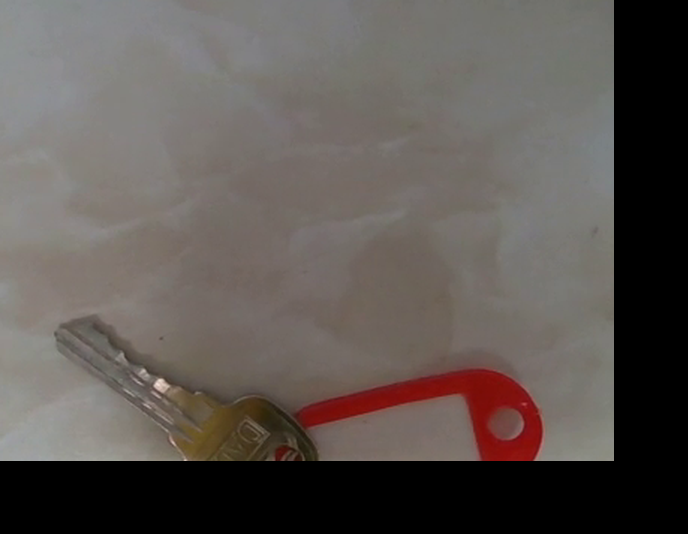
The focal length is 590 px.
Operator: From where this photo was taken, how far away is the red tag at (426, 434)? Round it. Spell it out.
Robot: eleven centimetres
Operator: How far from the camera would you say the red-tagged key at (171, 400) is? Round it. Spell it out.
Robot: eleven centimetres
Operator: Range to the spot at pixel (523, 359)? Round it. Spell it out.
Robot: eleven centimetres
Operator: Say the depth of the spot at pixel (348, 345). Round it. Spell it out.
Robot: eleven centimetres
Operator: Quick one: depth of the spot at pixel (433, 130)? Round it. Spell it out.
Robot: eleven centimetres
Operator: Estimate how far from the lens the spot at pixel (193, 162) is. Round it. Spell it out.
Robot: ten centimetres
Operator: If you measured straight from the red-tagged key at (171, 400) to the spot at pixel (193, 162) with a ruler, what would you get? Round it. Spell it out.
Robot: four centimetres
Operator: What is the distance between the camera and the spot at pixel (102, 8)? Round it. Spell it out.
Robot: ten centimetres
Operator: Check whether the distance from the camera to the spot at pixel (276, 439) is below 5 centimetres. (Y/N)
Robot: N
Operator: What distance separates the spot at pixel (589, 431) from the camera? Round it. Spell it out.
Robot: eleven centimetres
